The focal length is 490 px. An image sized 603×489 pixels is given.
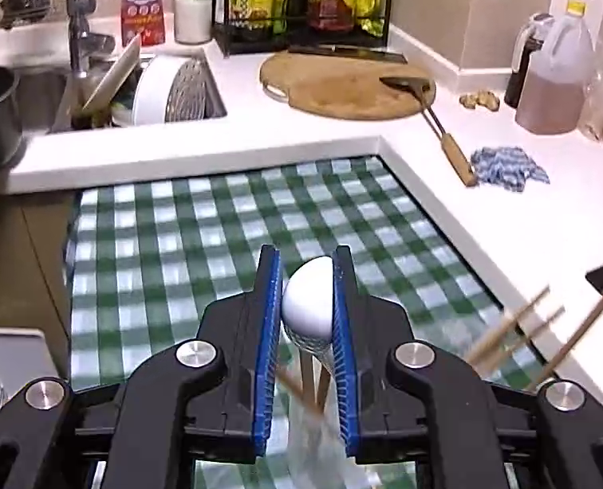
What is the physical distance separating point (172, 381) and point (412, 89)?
0.876 meters

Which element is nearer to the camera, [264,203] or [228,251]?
[228,251]

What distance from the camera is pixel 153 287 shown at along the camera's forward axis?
563mm

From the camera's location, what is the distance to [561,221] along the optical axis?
0.612 metres

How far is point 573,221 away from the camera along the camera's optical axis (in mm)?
615

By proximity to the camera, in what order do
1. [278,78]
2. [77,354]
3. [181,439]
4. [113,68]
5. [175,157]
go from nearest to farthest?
[181,439] → [77,354] → [175,157] → [113,68] → [278,78]

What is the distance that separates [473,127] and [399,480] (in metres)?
0.627

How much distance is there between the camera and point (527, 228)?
60.1 cm

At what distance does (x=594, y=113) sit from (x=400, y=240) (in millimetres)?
491

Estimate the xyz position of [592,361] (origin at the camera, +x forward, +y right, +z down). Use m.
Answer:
(0.432, 0.292, 0.136)

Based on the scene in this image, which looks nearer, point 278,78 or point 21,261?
point 21,261

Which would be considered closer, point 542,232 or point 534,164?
point 542,232

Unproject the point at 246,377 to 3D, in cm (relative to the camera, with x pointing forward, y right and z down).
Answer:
(8.1, -0.9, 2.3)

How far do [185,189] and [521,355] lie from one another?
0.511 meters

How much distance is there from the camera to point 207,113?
0.840m

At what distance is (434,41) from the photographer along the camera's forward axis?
0.936 metres

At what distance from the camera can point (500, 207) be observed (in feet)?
2.073

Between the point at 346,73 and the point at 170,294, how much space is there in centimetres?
58.7

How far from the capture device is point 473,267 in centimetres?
59.2

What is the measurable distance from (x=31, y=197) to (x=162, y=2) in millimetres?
650

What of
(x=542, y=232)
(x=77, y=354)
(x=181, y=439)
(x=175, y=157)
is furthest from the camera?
(x=175, y=157)

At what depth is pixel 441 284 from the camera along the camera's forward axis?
1.947 ft

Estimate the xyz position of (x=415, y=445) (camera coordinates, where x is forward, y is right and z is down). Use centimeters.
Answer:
(7.1, 1.7, 3.2)
